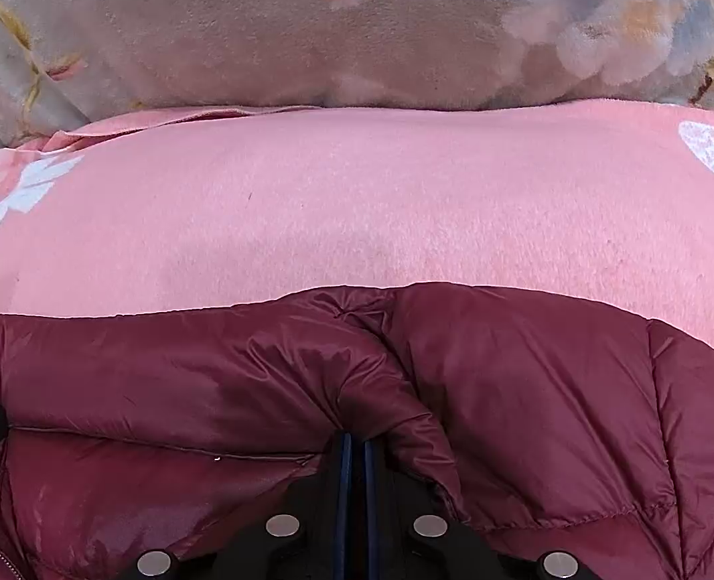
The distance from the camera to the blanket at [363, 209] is 18.0cm.
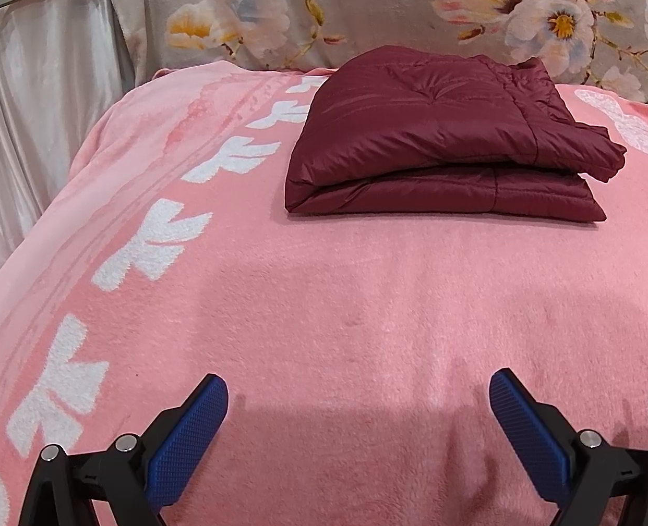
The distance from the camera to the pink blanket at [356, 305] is 17.2cm.
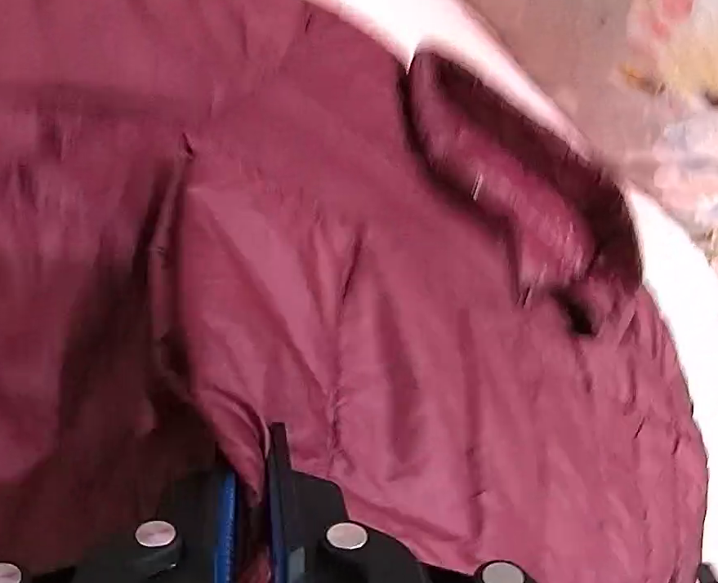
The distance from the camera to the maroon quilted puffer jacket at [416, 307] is 21.1cm.
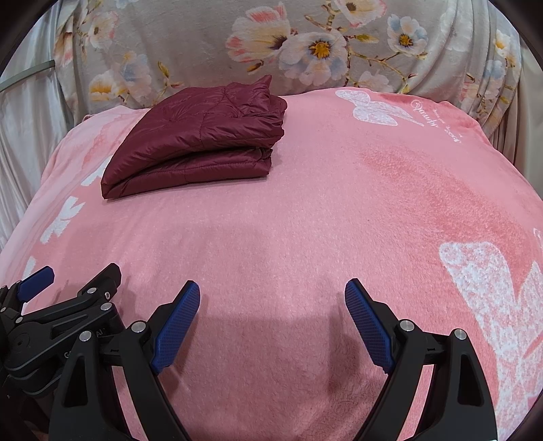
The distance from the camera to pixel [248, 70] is 47.8cm.
